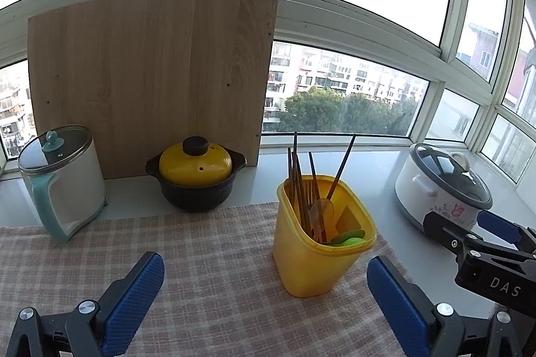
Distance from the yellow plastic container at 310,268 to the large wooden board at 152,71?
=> 0.454 m
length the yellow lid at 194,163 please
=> 0.141 m
